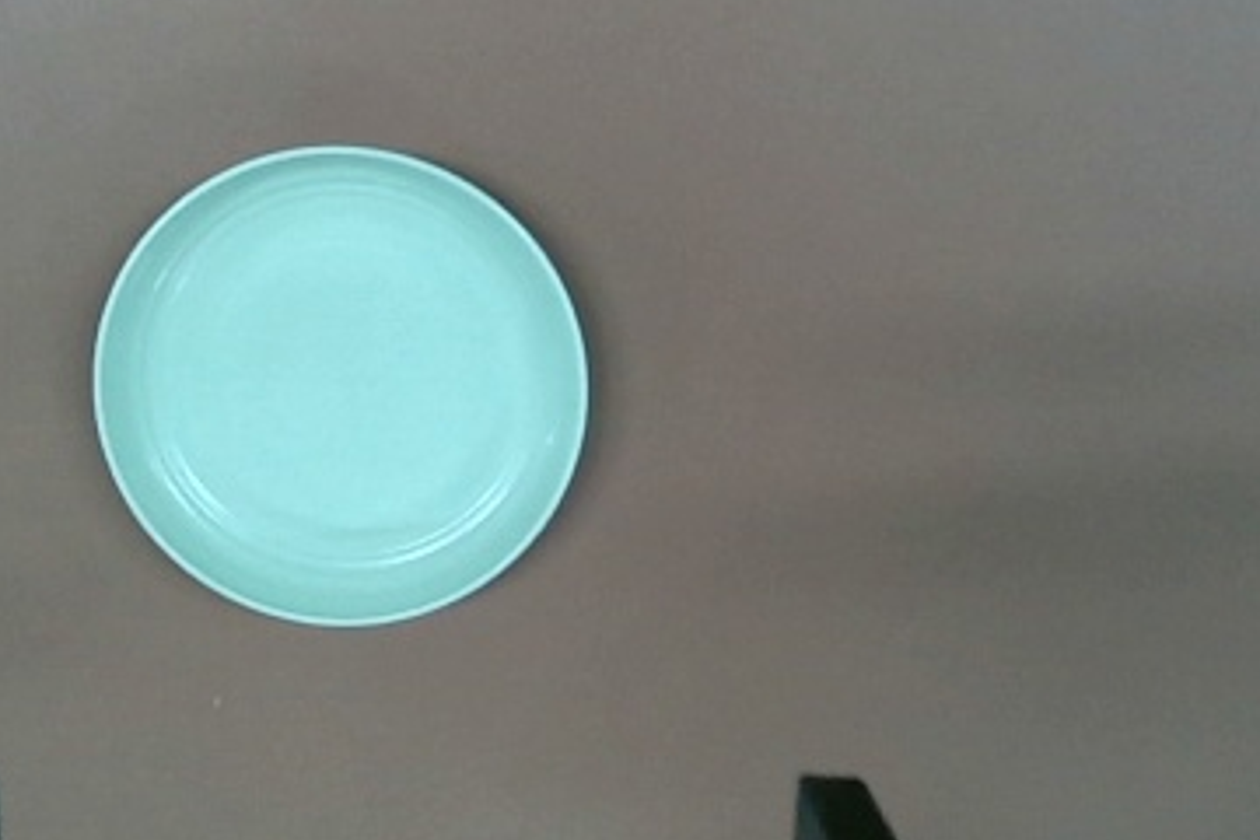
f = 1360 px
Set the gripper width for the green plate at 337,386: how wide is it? I'd estimate 20.0 centimetres.
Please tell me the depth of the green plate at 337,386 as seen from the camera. Approximately 56.5 centimetres.
